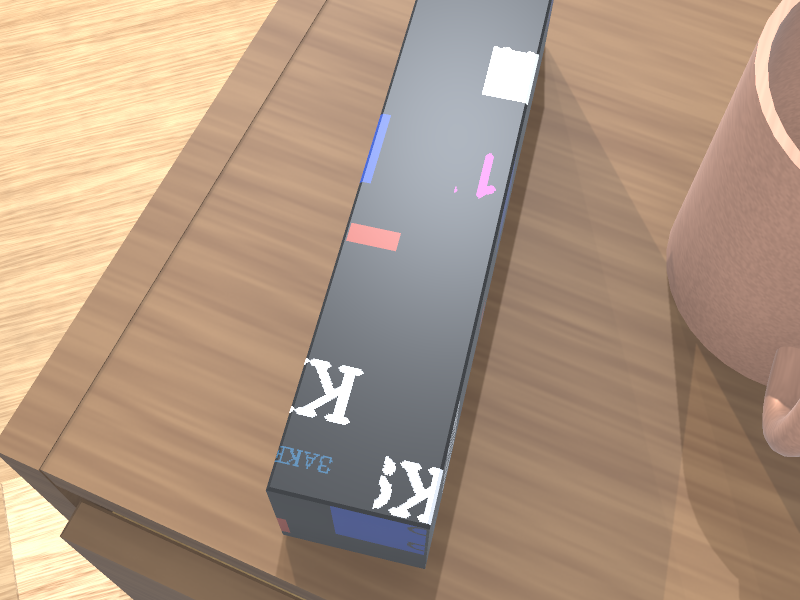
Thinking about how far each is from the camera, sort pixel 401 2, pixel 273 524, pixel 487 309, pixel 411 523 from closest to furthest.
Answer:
pixel 411 523
pixel 273 524
pixel 487 309
pixel 401 2

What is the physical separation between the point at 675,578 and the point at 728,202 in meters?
0.099

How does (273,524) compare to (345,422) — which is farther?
(273,524)

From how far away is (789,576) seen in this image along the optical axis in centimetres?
27.8

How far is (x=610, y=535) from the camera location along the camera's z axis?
28.3 cm

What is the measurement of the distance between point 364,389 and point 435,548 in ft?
0.180

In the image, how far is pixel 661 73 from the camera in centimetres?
35.2

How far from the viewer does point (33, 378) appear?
185.5 centimetres

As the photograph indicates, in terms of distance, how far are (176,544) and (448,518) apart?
3.08 inches

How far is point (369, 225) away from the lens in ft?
0.902

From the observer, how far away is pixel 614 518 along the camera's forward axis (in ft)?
0.934

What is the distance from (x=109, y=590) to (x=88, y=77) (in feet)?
4.975

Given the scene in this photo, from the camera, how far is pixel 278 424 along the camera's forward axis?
29.6 centimetres

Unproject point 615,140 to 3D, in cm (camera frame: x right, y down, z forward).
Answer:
(6.9, -5.1, 34.0)

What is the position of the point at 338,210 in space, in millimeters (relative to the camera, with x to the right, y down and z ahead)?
(-19, -28, 328)

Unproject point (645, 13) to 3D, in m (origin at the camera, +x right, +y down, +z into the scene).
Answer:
(0.084, -0.099, 0.363)

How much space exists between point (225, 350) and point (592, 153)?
13.2 cm

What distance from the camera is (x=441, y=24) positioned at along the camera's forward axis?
1.001ft

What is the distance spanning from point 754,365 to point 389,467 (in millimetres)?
115

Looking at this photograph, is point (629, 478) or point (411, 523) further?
point (629, 478)

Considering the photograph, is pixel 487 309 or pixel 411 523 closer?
pixel 411 523

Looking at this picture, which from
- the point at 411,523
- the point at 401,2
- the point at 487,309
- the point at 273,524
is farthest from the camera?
the point at 401,2

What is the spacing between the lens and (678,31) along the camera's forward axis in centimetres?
36.0
